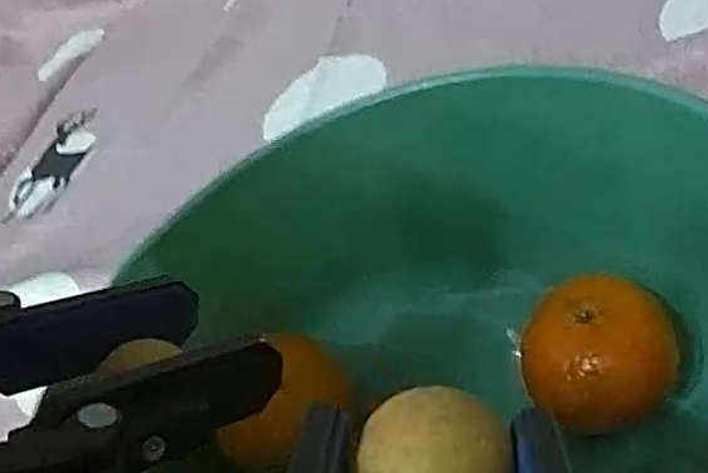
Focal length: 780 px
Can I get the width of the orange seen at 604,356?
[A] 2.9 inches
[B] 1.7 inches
B
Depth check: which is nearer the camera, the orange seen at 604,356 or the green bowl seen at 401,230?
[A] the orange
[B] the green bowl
A
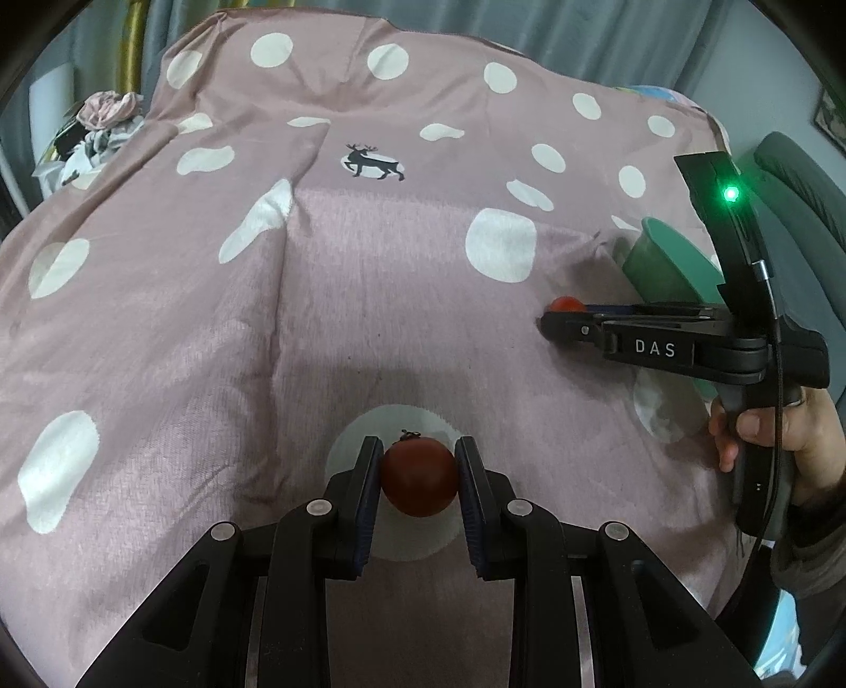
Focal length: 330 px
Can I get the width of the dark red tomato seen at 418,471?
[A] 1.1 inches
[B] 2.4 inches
A
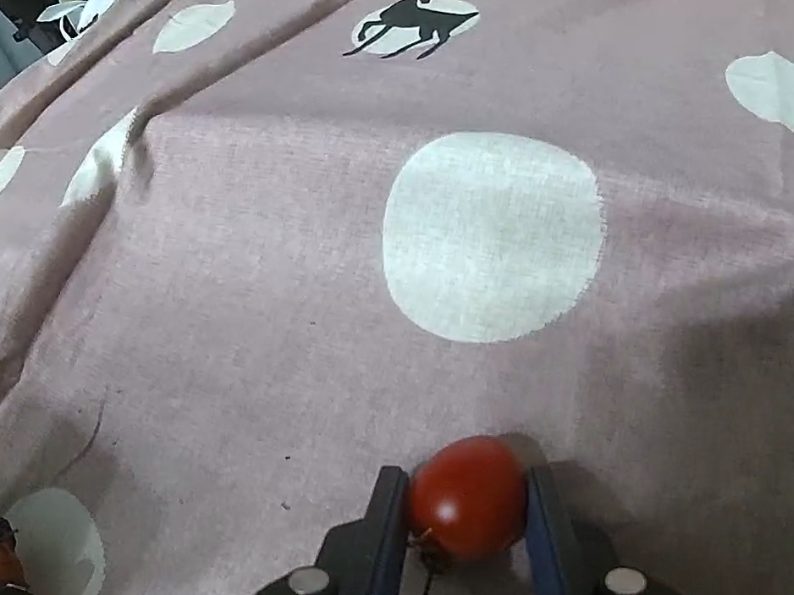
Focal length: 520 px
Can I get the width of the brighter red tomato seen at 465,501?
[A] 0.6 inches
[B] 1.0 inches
B
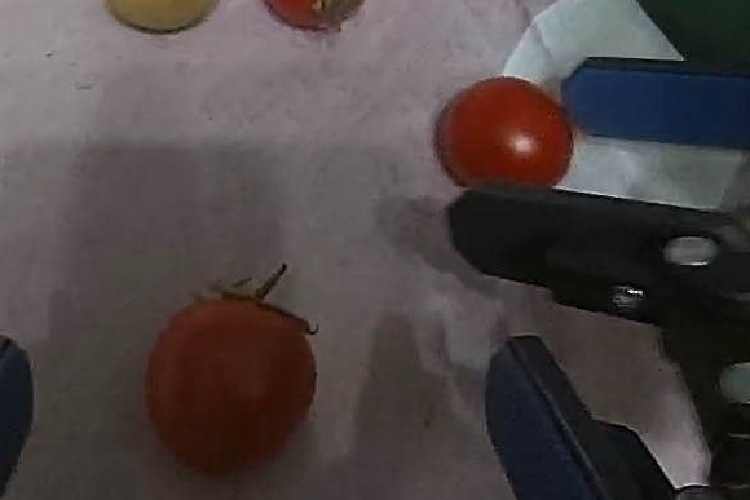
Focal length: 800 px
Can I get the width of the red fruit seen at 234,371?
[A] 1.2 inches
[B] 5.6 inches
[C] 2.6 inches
A
